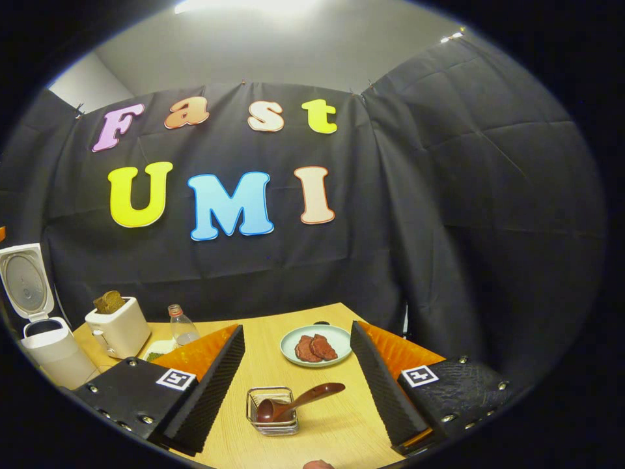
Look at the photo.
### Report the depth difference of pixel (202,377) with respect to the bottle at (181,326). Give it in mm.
-289 millimetres

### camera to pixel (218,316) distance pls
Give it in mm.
848 millimetres

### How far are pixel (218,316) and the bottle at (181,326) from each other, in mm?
558 millimetres

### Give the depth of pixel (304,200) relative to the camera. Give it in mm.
998 millimetres

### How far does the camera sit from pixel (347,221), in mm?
1057 millimetres

